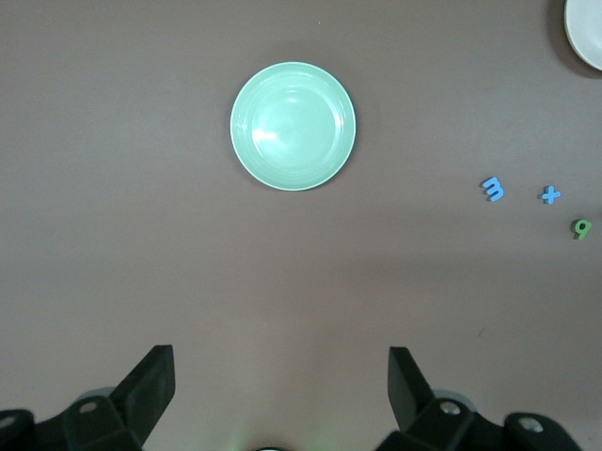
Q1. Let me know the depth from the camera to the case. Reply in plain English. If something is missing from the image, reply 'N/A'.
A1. N/A

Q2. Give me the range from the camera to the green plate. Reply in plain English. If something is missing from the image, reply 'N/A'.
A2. Along the camera's viewing axis, the green plate is 23.7 inches out.

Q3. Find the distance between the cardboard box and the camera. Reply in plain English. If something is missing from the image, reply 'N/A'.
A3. N/A

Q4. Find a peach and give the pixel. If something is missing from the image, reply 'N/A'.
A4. N/A

